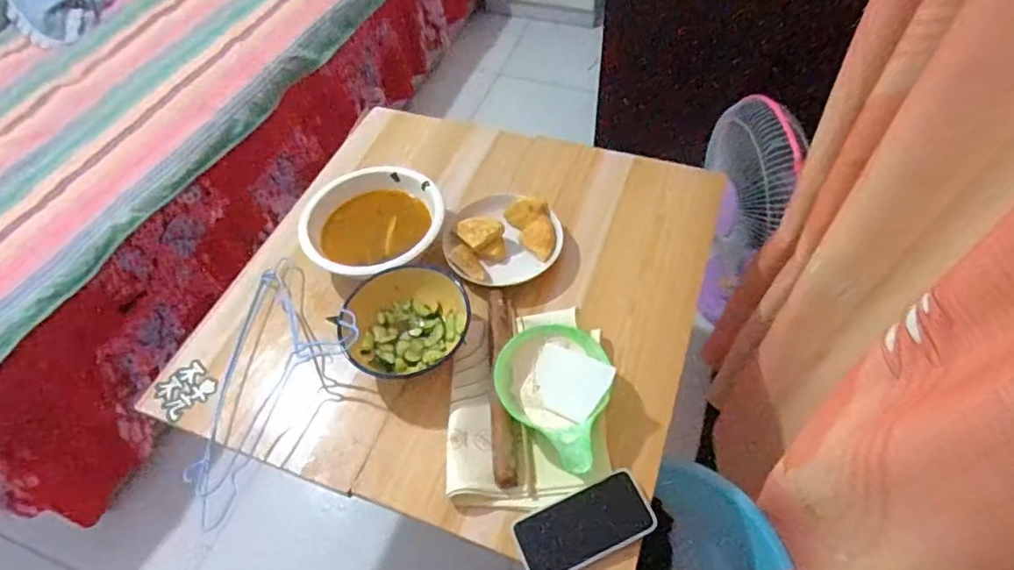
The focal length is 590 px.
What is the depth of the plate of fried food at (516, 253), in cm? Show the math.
Endpoints: (443, 240), (564, 240)
True span ≈ 19.1 cm
Span in pixels = 564 - 443 = 121 px
Distance from the camera = focal length × true span / span in pixels = 590 × 19.1 / 121 = 93.1 cm
